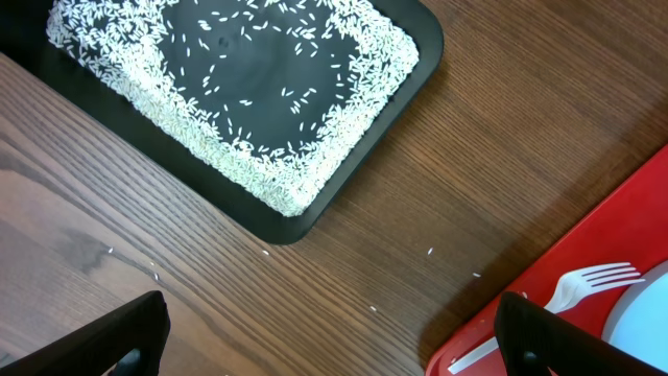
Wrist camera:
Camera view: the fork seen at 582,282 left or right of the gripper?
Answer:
right
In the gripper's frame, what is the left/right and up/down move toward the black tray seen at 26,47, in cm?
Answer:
left: 22.9 cm / up: 5.6 cm
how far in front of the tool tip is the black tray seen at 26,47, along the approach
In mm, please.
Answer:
approx. 199 mm
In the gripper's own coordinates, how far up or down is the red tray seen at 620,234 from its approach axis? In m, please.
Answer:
down: 0.073 m
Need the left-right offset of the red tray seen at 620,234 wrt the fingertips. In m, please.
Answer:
right: 0.220 m
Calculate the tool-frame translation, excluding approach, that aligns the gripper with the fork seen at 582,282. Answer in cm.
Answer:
right: 19.8 cm / down: 11.2 cm
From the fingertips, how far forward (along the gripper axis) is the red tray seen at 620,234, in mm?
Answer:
approx. 146 mm
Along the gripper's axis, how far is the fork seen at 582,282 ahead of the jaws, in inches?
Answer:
approx. 5.4 in
